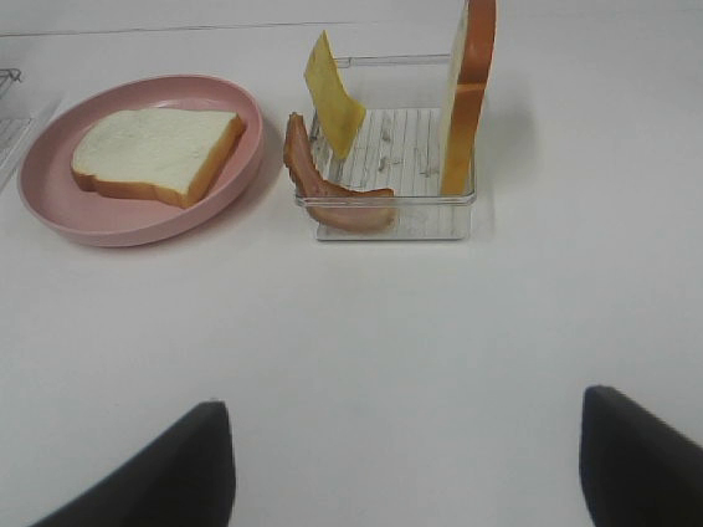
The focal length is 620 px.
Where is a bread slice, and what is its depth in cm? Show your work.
Pixel: (158, 154)
Endpoints: (74, 152), (225, 160)
Apparent span = √((225 - 74)² + (160 - 152)²) = 151 px
Real span ≈ 12.7 cm
Depth = focal length × real span / apparent span = 620 × 12.7 / 151 = 52.1 cm
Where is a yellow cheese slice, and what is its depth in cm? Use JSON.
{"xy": [340, 114], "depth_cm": 54.2}
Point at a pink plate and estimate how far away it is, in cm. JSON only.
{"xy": [90, 218], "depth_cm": 50.3}
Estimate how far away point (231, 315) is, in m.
0.441
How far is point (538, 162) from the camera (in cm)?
52.5
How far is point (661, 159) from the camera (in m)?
0.517
